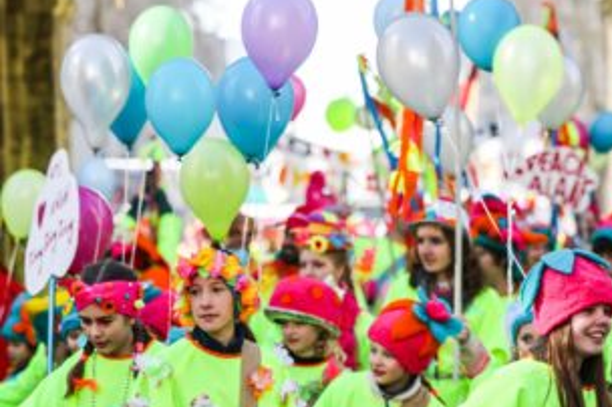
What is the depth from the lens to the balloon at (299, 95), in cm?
1158.6
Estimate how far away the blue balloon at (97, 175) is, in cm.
1243.8
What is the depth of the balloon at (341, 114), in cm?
1662.5
